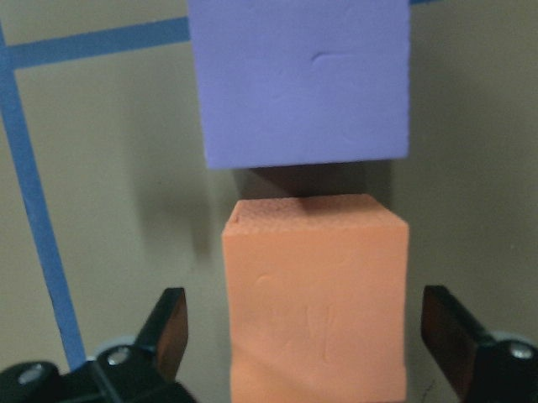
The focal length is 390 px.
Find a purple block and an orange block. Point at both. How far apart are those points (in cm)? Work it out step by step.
Purple block: pixel (303, 80), depth ≈ 11.2 cm
Orange block: pixel (316, 264), depth ≈ 12.2 cm
Difference across the image ≈ 5.4 cm
Depth difference = 12.2 - 11.2 = 1.0 cm
Straight-line distance = sqrt(difference across the image^2 + depth difference^2) = sqrt(5.4^2 + 1.0^2) = 5.5 cm
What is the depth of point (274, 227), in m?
0.125
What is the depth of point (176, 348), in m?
0.131
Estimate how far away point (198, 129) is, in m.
0.174
